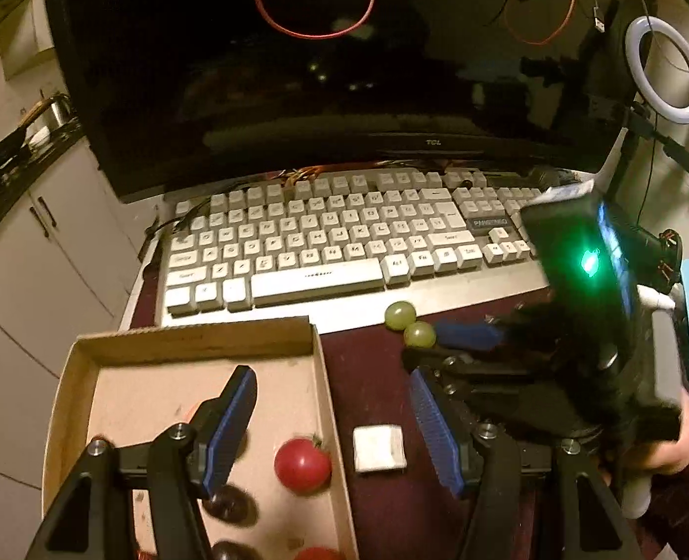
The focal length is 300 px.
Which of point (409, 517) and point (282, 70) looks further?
point (282, 70)

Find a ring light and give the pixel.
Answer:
[665, 71]

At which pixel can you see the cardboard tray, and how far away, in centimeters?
(331, 433), 15.0 centimeters

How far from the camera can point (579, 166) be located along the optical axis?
1.192ft

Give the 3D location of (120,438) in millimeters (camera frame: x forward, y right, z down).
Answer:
(156, -164, 115)

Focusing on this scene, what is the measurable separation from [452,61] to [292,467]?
352 mm

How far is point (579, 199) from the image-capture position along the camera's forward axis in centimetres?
7.3

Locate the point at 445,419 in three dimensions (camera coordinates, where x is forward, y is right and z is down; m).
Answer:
(0.082, 0.031, 0.042)

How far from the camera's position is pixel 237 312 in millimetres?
232

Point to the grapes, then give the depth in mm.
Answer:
(409,326), 219 mm

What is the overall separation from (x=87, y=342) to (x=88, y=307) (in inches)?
39.25

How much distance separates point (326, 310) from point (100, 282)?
117.5cm

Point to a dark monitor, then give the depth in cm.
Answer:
[337, 79], 23.4 cm

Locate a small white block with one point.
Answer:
(377, 449)

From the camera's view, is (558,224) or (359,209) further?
(359,209)

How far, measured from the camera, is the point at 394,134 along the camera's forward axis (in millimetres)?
294

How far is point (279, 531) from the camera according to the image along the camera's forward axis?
0.425 feet

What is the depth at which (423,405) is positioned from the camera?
0.324 feet

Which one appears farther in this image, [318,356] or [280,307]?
[280,307]

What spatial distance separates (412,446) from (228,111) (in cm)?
30.9

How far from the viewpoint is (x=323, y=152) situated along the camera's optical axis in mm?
297

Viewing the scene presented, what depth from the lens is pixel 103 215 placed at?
37.86 inches
